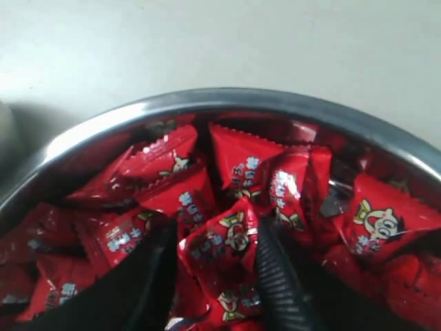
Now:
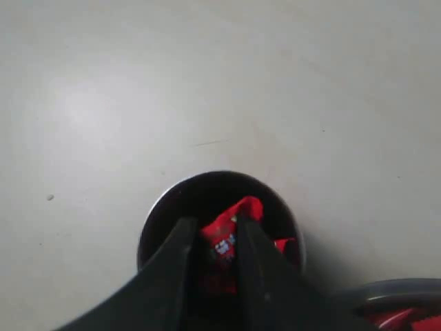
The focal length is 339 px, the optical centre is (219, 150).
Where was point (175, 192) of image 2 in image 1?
moved
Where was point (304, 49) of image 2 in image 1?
out of view
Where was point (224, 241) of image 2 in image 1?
moved
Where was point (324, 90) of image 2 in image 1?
out of view
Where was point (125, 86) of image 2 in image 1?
out of view
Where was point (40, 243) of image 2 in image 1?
out of view
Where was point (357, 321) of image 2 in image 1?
on the gripper
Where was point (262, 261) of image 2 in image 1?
on the gripper
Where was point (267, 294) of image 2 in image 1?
on the gripper
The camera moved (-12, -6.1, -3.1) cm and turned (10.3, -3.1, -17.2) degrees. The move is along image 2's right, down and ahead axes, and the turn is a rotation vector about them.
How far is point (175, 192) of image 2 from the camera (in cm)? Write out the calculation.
In image 1: it moved, so can't triangulate
Depth ≈ 14.2 cm
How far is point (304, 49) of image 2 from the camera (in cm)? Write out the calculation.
In image 1: out of view, so can't triangulate
Depth ≈ 24.7 cm
